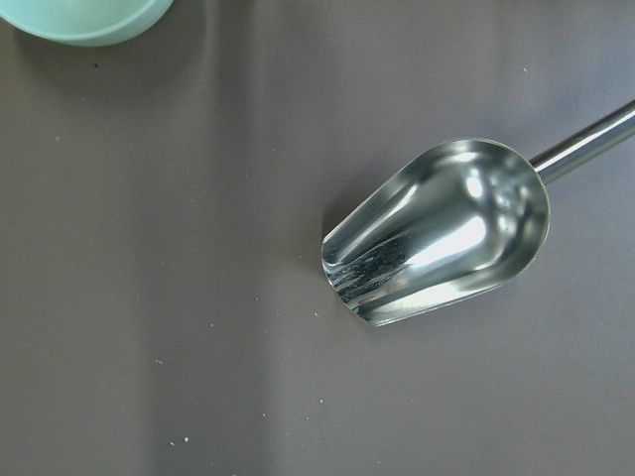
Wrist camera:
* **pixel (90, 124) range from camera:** 323 mm
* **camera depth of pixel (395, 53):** 318 mm
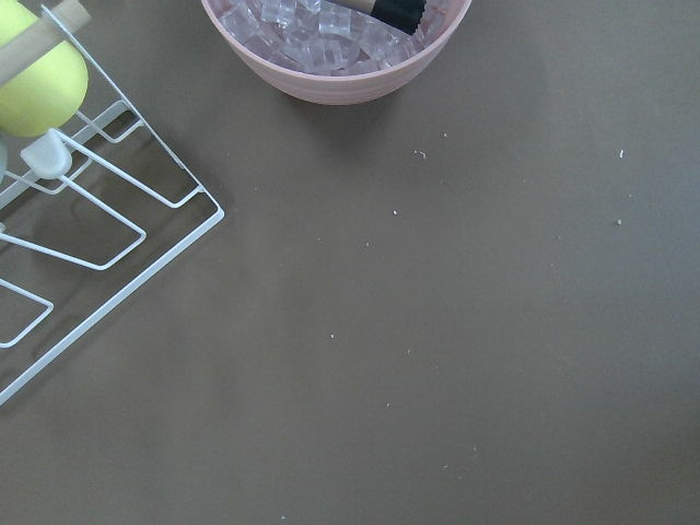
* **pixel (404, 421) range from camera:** 371 mm
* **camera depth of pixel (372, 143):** 412 mm
